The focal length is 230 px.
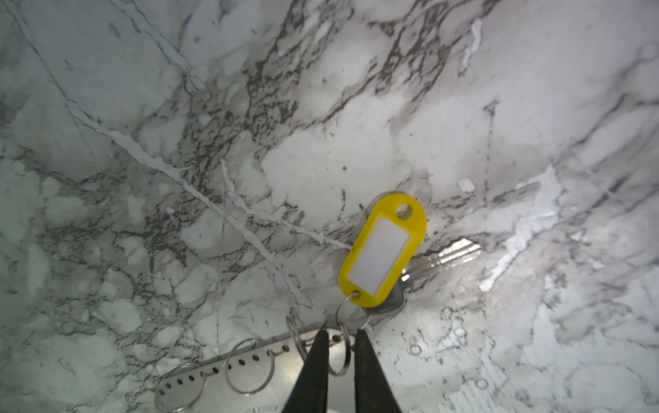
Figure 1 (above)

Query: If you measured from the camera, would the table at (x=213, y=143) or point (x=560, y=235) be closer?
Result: Point (x=560, y=235)
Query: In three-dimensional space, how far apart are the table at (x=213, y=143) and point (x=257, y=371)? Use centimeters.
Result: Approx. 11.5 cm
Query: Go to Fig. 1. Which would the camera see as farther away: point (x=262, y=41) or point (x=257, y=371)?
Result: Point (x=257, y=371)
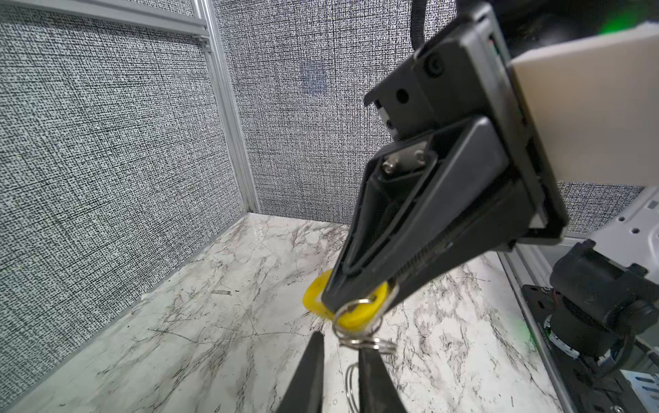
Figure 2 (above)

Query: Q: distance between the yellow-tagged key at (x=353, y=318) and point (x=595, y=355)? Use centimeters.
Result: Approx. 44.8 cm
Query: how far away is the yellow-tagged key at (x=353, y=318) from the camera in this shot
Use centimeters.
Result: Approx. 7.6 cm
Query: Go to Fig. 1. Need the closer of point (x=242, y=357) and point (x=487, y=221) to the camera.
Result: Point (x=487, y=221)
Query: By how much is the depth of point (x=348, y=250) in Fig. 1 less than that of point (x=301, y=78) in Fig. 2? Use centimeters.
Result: 48.0 cm
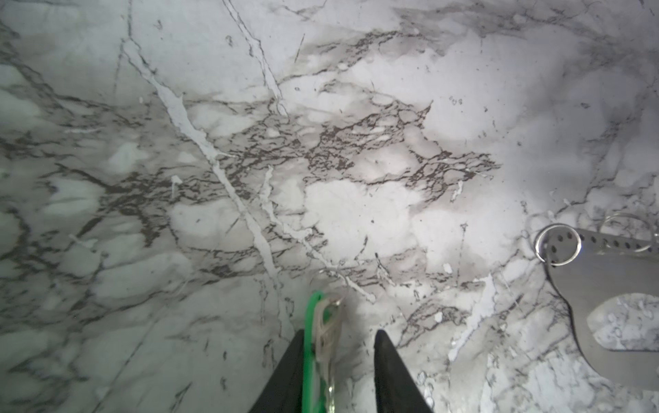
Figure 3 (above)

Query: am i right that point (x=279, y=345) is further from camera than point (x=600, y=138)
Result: No
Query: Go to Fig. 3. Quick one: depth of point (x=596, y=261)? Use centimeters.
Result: Approx. 14.7 cm
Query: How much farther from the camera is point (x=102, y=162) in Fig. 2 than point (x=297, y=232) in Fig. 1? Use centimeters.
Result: 32.0 cm
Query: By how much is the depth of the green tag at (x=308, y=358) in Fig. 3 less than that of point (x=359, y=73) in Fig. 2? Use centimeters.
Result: 45.8 cm
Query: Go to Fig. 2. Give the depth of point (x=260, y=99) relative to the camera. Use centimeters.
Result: Approx. 63.6 cm
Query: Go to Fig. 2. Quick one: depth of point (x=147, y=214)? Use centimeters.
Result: Approx. 50.6 cm
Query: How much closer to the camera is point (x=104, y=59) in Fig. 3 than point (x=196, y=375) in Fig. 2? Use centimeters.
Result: 22.8 cm
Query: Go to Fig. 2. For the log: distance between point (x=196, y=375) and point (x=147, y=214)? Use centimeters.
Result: Approx. 35.0 cm
